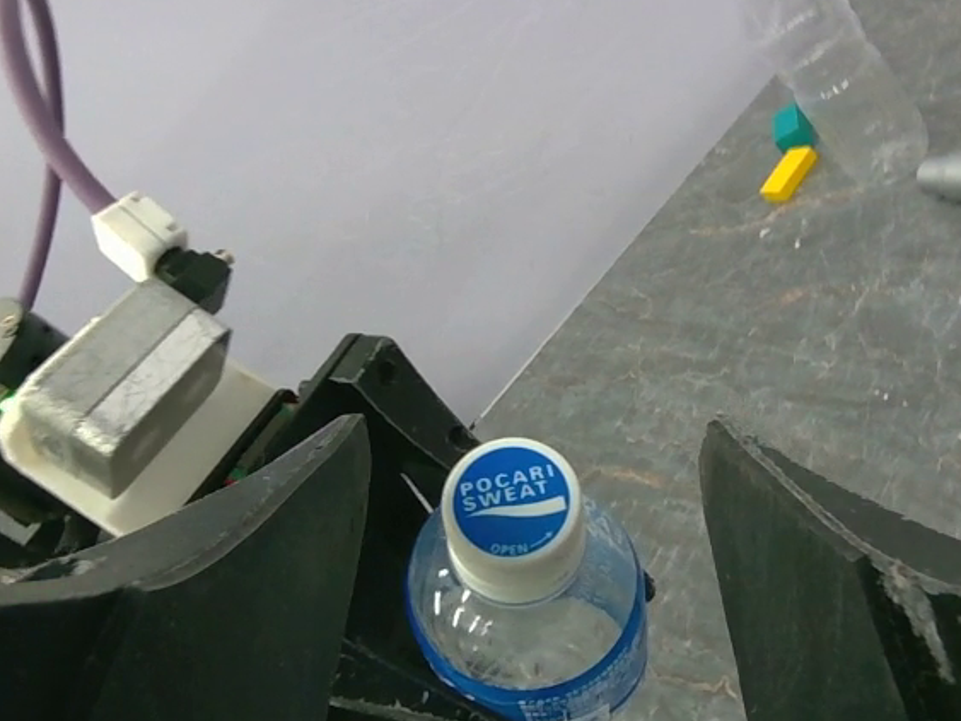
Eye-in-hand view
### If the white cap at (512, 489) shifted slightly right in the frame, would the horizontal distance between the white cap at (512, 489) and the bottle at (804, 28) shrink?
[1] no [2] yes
[2] yes

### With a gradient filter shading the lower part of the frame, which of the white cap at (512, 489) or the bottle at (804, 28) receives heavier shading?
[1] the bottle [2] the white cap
[2] the white cap

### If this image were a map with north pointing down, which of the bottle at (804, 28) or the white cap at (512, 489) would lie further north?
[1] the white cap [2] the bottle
[1] the white cap

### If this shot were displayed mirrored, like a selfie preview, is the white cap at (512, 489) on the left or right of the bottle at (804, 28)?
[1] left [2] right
[2] right

